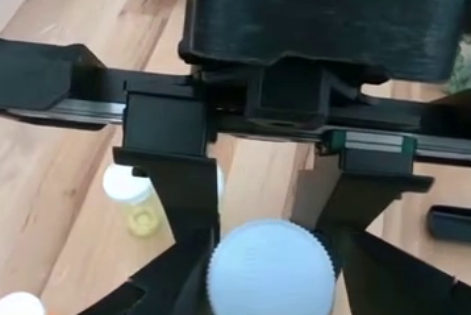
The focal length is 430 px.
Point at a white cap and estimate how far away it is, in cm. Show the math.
Position in the image: (270, 268)
Edges: (208, 285), (334, 285)
Apparent size = 334 − 208 = 126 px
True size ≈ 2.5 cm
Distance from the camera = focal length × true size ÷ apparent size = 430 × 2.5 ÷ 126 = 8.5 cm
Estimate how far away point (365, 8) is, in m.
0.067
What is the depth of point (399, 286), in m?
0.076
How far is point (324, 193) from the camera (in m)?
0.129
